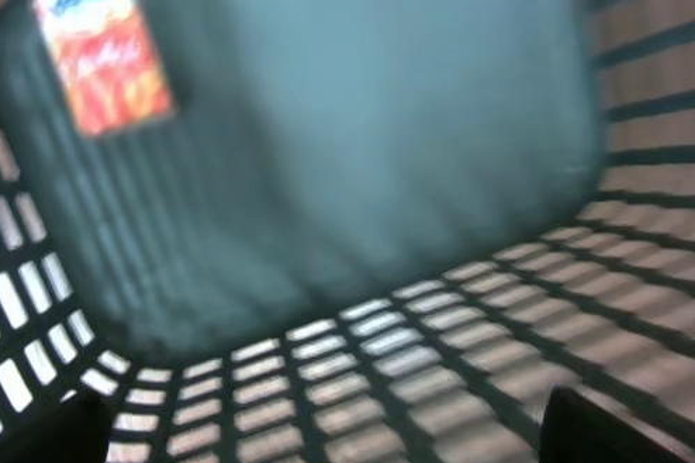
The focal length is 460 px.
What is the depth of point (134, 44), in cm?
24.1
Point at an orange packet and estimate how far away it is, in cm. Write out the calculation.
Position in the image: (104, 64)
Edge pixels: (56, 72), (149, 40)
Span in pixels = sqrt((149 - 56)^2 + (72 - 40)^2) = 98 px
Real span ≈ 5.1 cm
Distance from the camera = focal length * real span / span in pixels = 460 * 5.1 / 98 = 23.9 cm
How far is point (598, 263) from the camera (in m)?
0.249
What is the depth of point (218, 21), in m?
0.270
